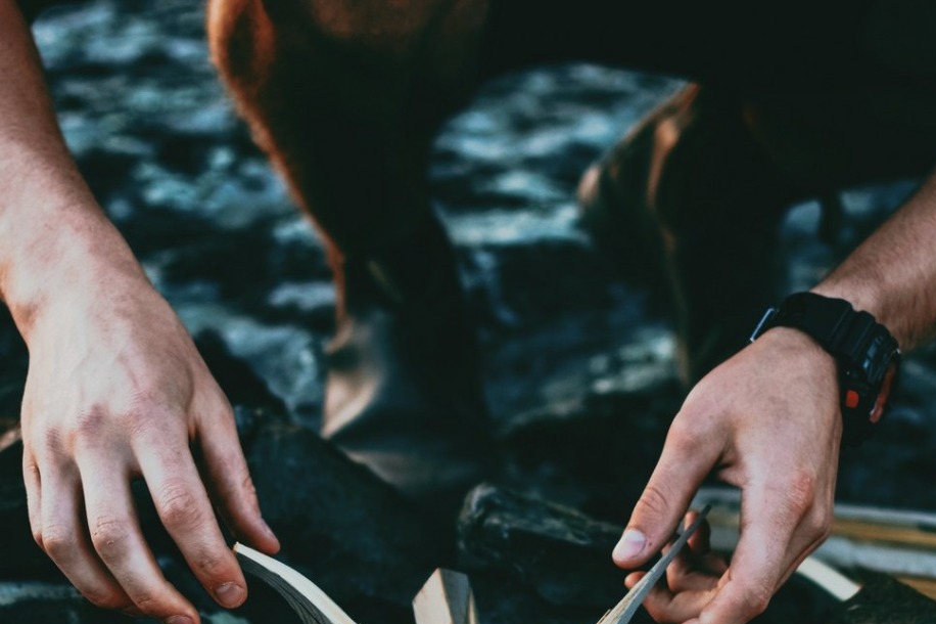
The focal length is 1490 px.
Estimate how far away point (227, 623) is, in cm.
78.8
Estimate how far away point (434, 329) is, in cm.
107.6
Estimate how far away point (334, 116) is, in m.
0.915
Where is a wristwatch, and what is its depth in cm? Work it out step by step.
Location: (848, 351)
Edges: (800, 293), (885, 407)
Size in the image = √((885 - 800)² + (407 - 293)²) = 142 px
Physical size ≈ 6.8 cm
Distance = focal length × physical size / size in the image = 1490 × 6.8 / 142 = 71.4 cm
